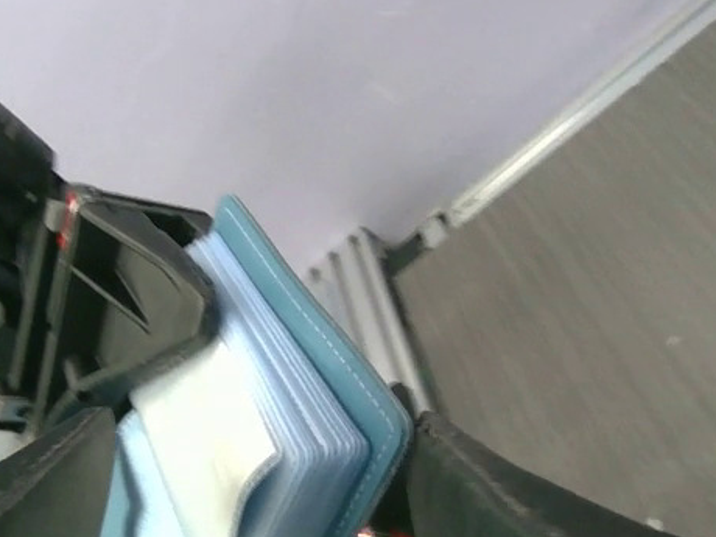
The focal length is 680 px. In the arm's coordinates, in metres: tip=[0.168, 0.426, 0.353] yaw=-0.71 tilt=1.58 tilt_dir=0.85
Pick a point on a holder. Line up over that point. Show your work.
Holder: pixel (349, 380)
Where the gripper would land: (255, 423)
Gap right in the image: about 0.023 m
Gap up in the image: about 0.003 m
Image right, in the arm's axes = (cos(yaw), sin(yaw)) = (cos(-0.71), sin(-0.71)) = (0.758, -0.652)
Image up, in the arm's axes = (-sin(yaw), cos(yaw)) = (0.652, 0.758)
Move = gap right * image right + gap up * image up = 0.023 * (0.758, -0.652) + 0.003 * (0.652, 0.758) = (0.019, -0.013) m
New position = tip + move = (0.168, 0.426) + (0.019, -0.013) = (0.187, 0.413) m
Distance to move = sqrt(0.019^2 + (-0.013)^2) = 0.023 m
Lined up already (within 0.02 m)? 0.023 >= 0.02, so no
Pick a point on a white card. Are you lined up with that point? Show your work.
White card: pixel (201, 435)
Where the gripper would land: (255, 423)
Gap right in the image: about -0.022 m
Gap up in the image: about 0.009 m
Image right, in the arm's axes = (cos(yaw), sin(yaw)) = (cos(-0.71), sin(-0.71)) = (0.758, -0.652)
Image up, in the arm's axes = (-sin(yaw), cos(yaw)) = (0.652, 0.758)
Move = gap right * image right + gap up * image up = -0.022 * (0.758, -0.652) + 0.009 * (0.652, 0.758) = (-0.011, 0.021) m
New position = tip + move = (0.168, 0.426) + (-0.011, 0.021) = (0.157, 0.447) m
Distance to move = sqrt((-0.011)^2 + 0.021^2) = 0.024 m
Lined up (within 0.02 m)? 0.024 >= 0.02, so no
